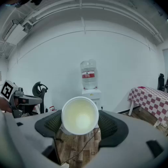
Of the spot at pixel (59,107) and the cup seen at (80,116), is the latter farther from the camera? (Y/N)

N.

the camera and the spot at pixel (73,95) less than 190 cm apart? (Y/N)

Y.

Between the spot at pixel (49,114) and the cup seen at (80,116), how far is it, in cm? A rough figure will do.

6 cm.

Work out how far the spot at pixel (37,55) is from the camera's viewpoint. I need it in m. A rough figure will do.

0.87 m.

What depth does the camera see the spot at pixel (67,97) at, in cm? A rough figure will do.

101 cm.

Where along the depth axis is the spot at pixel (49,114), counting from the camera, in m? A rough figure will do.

0.06 m.

